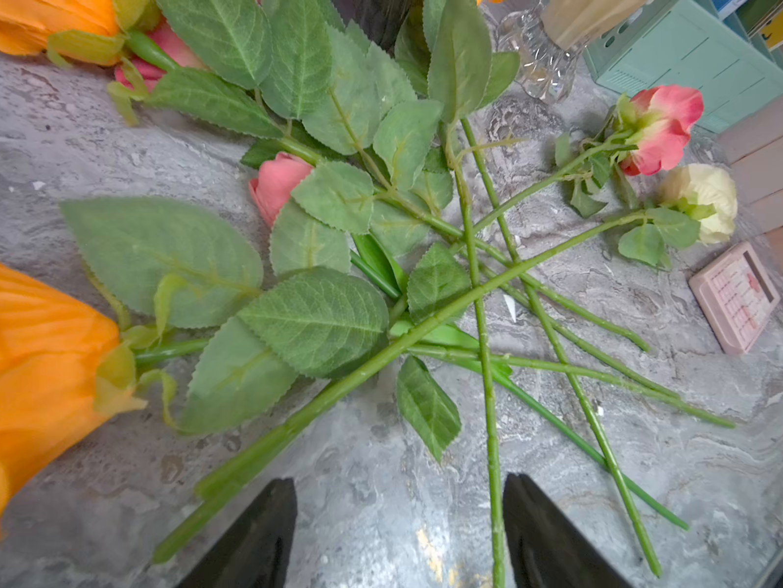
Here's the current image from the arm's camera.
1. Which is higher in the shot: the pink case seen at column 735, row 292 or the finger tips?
The pink case seen at column 735, row 292
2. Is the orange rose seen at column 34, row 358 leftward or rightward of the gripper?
Left
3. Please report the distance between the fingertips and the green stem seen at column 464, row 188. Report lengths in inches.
5.6 inches
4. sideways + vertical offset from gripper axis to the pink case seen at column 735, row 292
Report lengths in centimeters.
Right: 34.5 centimeters, then down: 5.7 centimeters
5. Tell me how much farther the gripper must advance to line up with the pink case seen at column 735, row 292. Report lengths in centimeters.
24.1 centimeters
